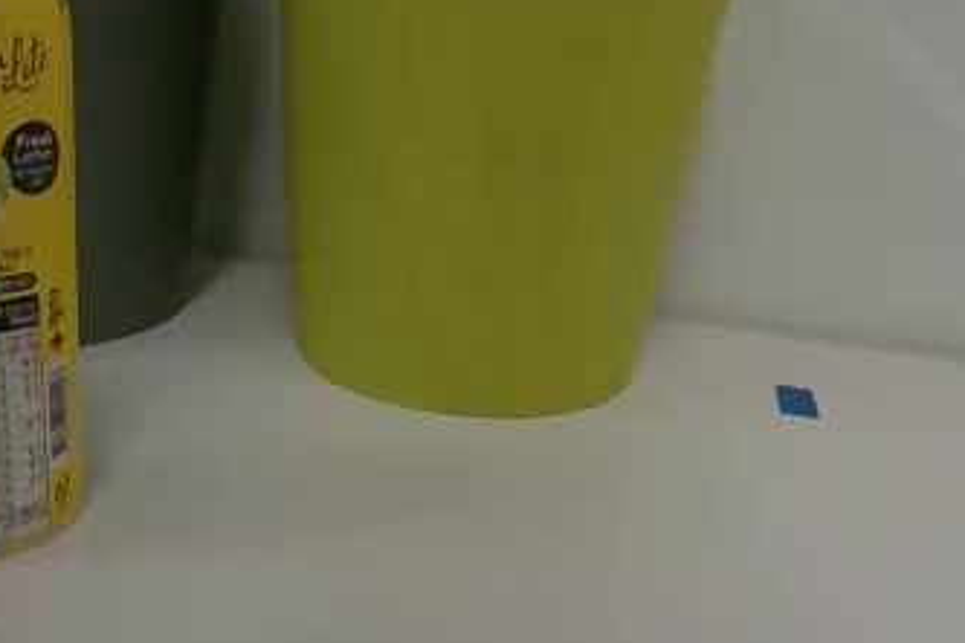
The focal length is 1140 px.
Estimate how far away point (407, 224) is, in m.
0.439
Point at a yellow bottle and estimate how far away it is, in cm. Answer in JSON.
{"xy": [10, 259], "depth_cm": 29.9}
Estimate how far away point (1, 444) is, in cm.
31.6
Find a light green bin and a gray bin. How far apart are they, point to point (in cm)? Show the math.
Light green bin: pixel (496, 94), depth ≈ 41.5 cm
Gray bin: pixel (97, 13), depth ≈ 42.8 cm
Gap in the image plane ≈ 15.8 cm
Depth gap = 42.8 − 41.5 = 1.3 cm
Straight-line distance = √(gap in the image plane² + depth gap²) = √(15.8² + 1.3²) = 15.9 cm
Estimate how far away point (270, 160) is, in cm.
59.0
